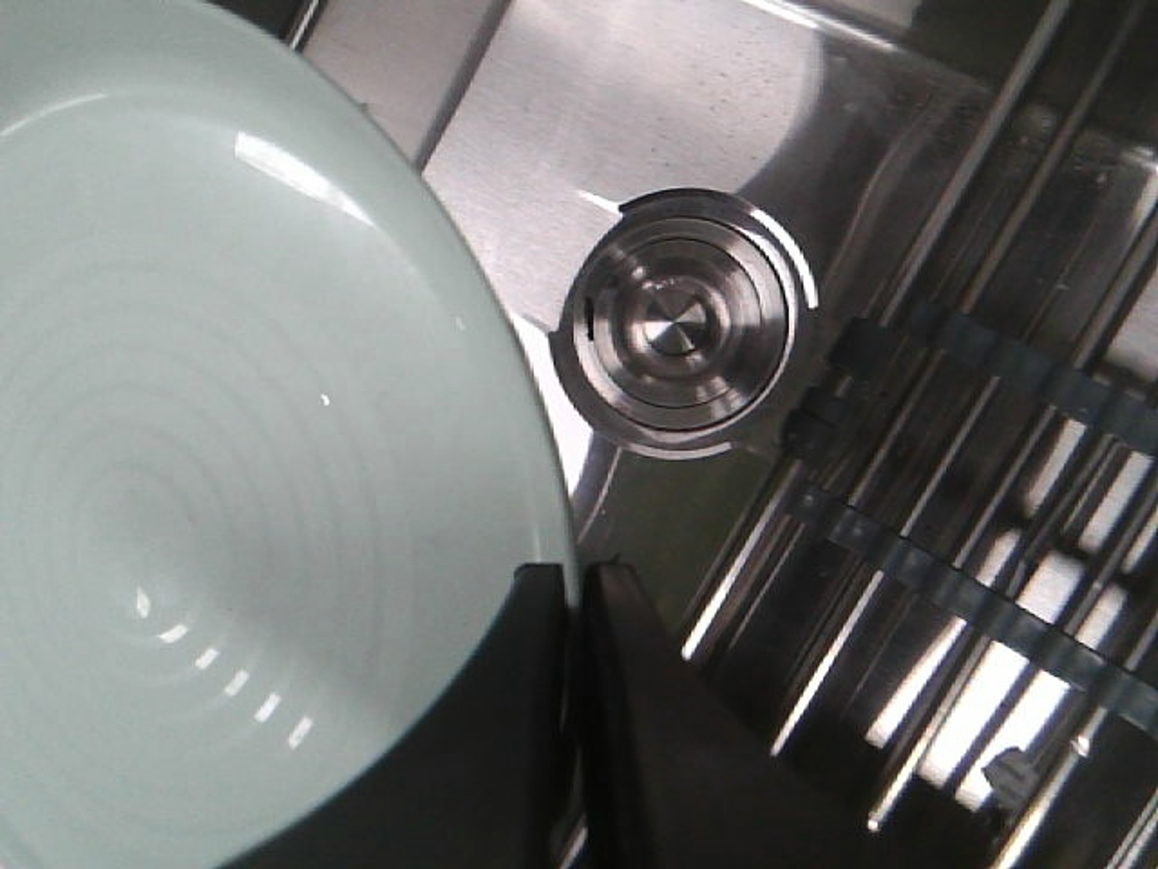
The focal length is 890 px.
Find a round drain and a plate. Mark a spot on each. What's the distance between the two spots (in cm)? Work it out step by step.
Round drain: pixel (677, 330), depth ≈ 43.8 cm
Plate: pixel (279, 471), depth ≈ 14.5 cm
Gap across the image ≈ 10.8 cm
Depth gap = 43.8 - 14.5 = 29.3 cm
Distance = √(gap across the image² + depth gap²) = √(10.8² + 29.3²) = 31.2 cm
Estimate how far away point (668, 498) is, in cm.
43.2
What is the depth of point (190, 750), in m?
0.153
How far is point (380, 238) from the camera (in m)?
0.135
